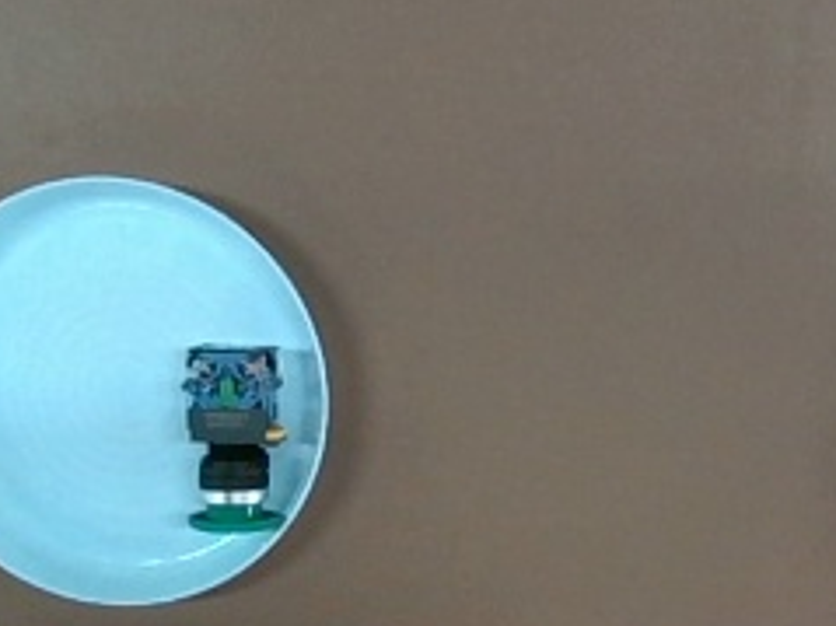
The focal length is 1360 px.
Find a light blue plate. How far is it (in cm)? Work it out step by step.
Location: (54, 316)
Edges: (113, 180), (113, 603)
Size in the image = 603 - 180 = 423 px
Physical size: about 18.3 cm
Depth = focal length * physical size / size in the image = 1360 * 18.3 / 423 = 58.8 cm
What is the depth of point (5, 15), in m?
0.565
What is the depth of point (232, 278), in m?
0.579
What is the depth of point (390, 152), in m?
0.571
